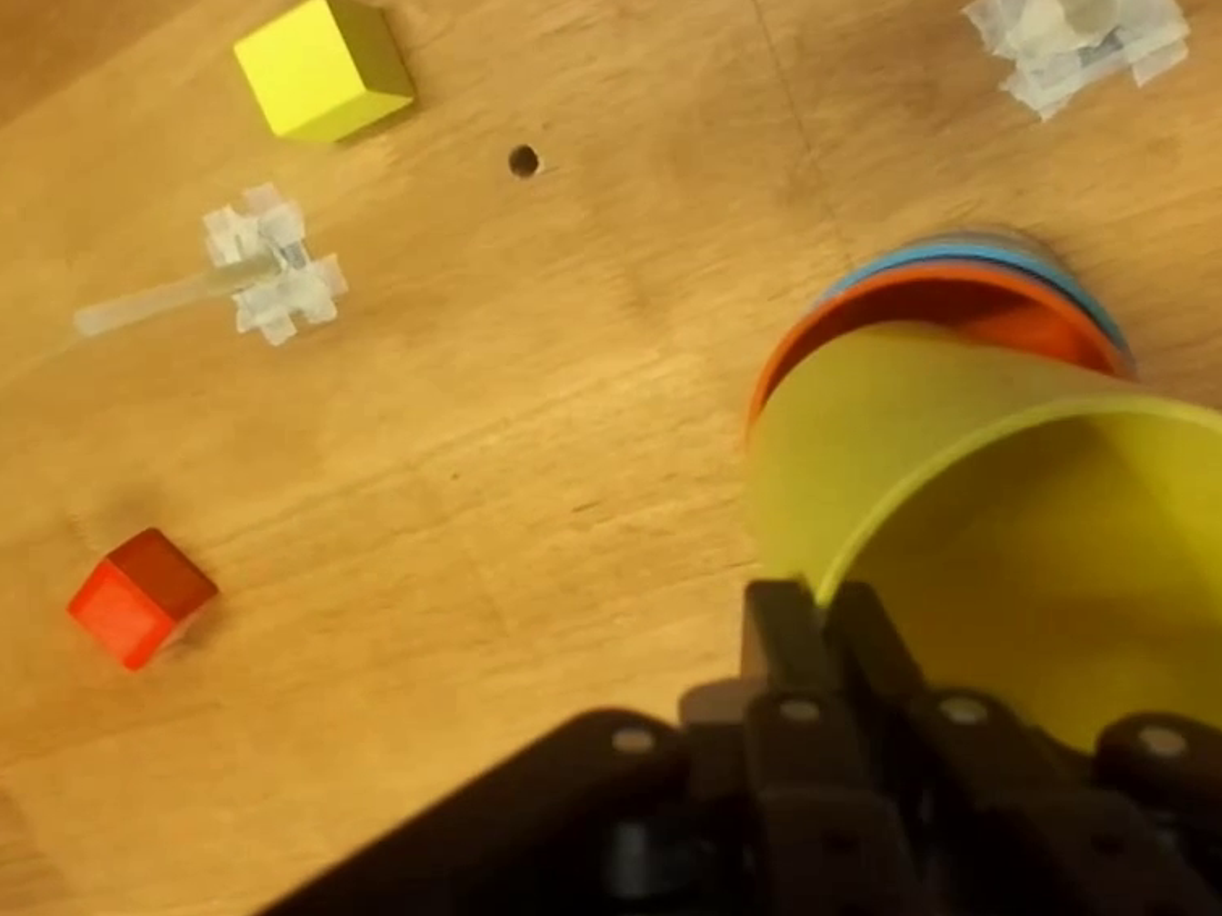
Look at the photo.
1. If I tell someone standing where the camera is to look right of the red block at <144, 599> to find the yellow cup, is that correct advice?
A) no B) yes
B
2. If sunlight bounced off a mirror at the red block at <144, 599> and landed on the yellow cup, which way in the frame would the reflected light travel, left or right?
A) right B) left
A
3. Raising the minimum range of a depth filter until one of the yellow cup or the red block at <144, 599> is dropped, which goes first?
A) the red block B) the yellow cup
B
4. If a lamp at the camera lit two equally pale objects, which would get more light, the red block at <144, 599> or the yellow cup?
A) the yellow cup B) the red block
A
